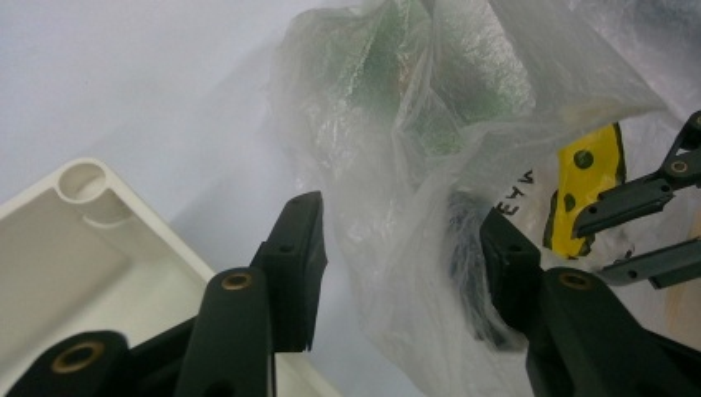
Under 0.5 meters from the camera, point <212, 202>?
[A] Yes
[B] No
[A]
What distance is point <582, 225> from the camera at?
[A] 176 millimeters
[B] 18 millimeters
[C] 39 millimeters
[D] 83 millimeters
[A]
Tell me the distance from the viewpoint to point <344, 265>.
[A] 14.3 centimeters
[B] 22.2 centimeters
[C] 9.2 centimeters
[B]
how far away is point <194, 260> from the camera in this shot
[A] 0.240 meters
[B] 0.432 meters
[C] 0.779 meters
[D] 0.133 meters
[D]
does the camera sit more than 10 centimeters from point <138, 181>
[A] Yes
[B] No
[A]
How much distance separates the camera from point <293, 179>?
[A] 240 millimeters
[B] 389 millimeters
[A]
